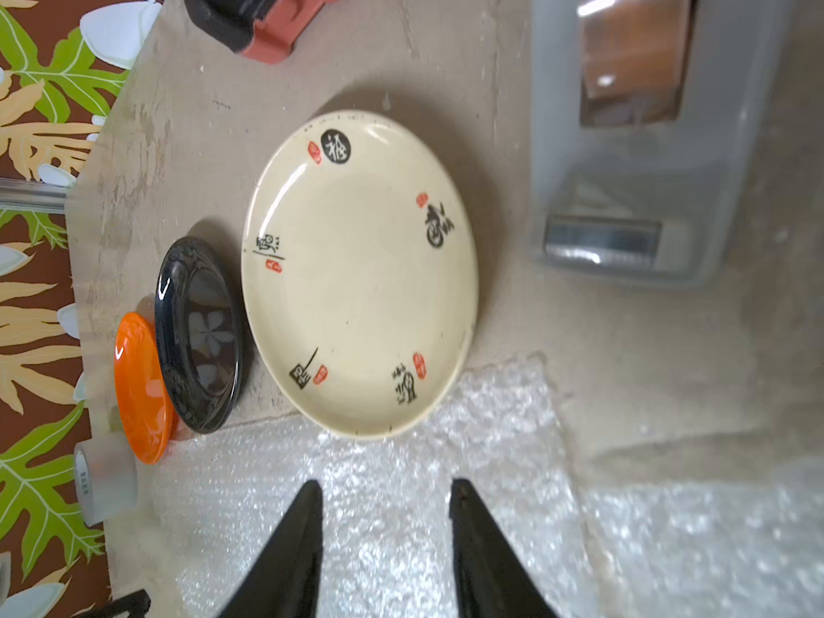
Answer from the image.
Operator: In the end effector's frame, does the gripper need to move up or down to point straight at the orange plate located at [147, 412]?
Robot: down
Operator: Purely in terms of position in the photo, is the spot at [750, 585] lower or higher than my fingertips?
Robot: Lower.
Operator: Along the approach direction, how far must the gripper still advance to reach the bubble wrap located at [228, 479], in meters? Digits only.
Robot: 0.153
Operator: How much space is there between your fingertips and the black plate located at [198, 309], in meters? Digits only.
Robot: 0.272
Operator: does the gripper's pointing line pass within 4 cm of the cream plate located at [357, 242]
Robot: Yep.
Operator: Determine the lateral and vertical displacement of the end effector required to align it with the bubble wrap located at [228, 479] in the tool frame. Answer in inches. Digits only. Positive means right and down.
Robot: (-5.2, 7.4)
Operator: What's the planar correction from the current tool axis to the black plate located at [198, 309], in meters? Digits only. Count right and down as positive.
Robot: (-0.157, 0.066)
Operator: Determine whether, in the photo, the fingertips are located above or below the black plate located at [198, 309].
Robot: Below.
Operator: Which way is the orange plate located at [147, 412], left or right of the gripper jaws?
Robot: left
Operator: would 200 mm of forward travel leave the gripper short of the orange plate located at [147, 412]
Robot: Yep.
